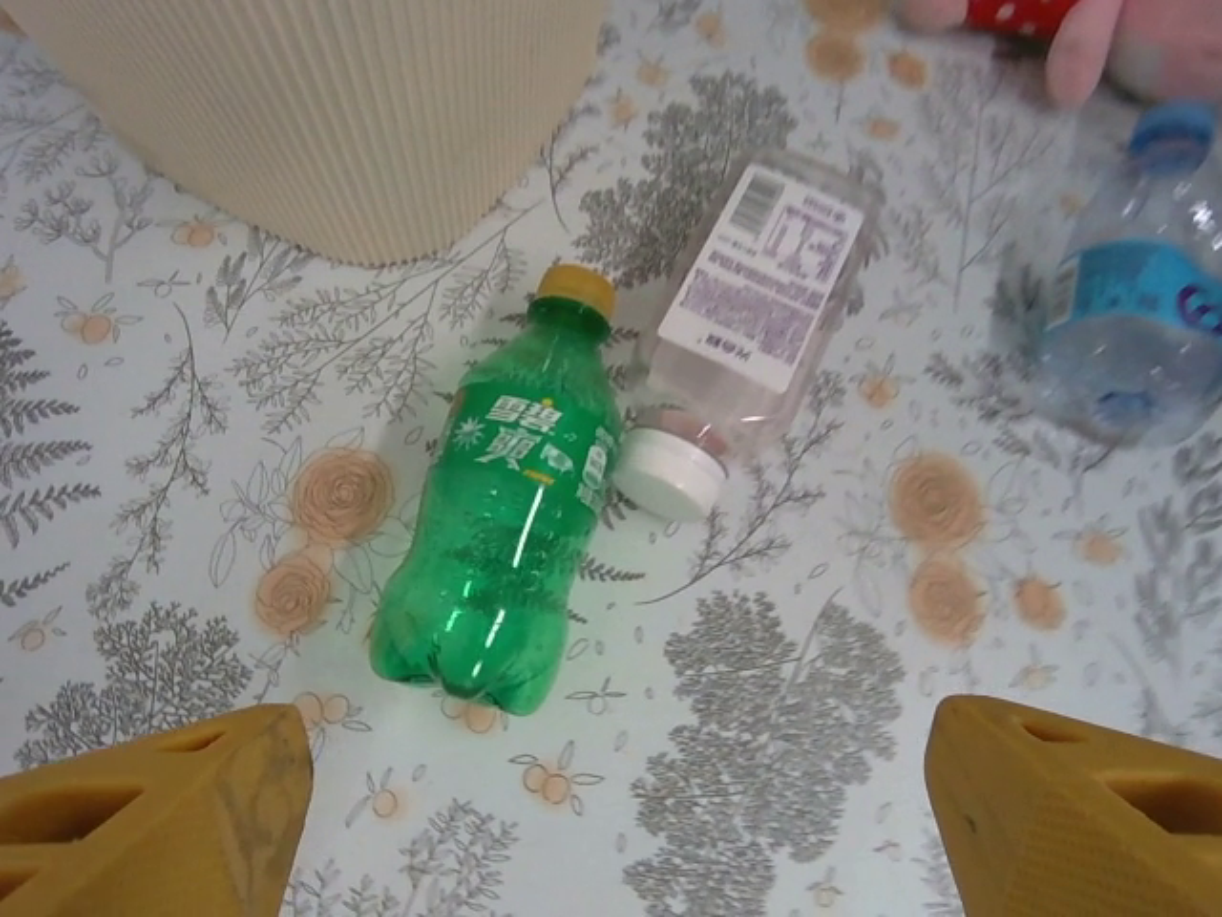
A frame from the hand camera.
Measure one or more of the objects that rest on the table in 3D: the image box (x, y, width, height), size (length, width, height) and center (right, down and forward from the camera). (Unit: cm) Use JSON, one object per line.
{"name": "green plastic bottle", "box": [370, 266, 252, 448], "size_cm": [15.4, 5.7, 6.1], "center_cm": [-2.9, 0.7, 26.7]}
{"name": "clear bottle with white cap", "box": [615, 149, 267, 373], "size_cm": [16.0, 6.4, 4.3], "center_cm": [5.1, -4.9, 30.3]}

